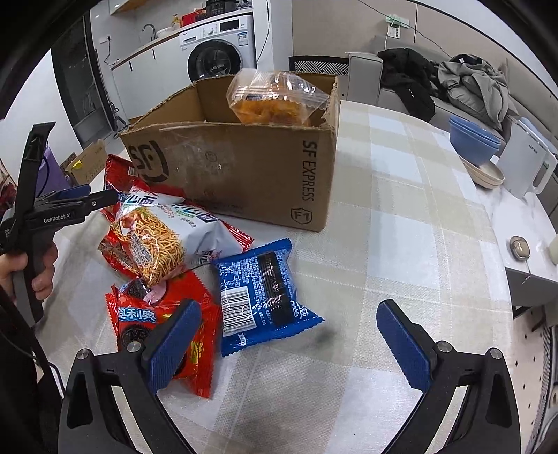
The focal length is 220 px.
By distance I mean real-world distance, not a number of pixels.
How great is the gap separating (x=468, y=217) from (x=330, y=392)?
28.3cm

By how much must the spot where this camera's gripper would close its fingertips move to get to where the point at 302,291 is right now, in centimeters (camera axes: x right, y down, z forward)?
(1.0, 0.5, 4.5)

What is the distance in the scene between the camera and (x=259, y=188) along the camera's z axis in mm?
175

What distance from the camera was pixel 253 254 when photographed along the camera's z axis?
0.185 metres

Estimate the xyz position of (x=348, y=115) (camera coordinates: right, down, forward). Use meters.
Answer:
(0.127, -0.271, 0.390)

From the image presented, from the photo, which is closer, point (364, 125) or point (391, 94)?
point (364, 125)

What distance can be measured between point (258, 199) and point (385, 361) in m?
0.174

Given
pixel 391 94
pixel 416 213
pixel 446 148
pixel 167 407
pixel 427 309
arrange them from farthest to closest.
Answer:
1. pixel 391 94
2. pixel 446 148
3. pixel 416 213
4. pixel 427 309
5. pixel 167 407

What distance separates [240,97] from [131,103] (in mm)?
3065

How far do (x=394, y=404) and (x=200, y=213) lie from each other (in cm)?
22.6

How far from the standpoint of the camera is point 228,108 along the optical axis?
0.276 metres

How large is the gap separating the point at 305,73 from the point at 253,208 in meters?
0.193

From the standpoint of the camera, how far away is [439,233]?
0.679ft

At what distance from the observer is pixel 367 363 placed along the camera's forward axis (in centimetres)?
13.7

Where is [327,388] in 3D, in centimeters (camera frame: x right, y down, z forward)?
(2.8, 10.6, 12.8)

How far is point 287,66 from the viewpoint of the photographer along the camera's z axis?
1496 millimetres

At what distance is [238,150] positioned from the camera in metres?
0.145

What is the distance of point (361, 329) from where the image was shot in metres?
0.154

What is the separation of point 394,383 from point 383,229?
150 mm

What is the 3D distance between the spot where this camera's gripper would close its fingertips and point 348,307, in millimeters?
62

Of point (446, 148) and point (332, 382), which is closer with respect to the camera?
point (332, 382)

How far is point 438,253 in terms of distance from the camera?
192 mm

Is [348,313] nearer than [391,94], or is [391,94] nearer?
[348,313]

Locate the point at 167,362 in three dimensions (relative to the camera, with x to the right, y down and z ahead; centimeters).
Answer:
(-4.9, 4.8, 6.6)

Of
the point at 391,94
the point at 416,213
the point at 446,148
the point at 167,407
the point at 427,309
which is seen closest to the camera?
the point at 167,407

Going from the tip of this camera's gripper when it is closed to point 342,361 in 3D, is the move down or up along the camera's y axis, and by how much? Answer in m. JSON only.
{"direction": "down", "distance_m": 0.053}

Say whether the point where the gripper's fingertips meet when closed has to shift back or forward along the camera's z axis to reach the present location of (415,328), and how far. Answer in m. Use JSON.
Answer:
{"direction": "back", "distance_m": 0.055}
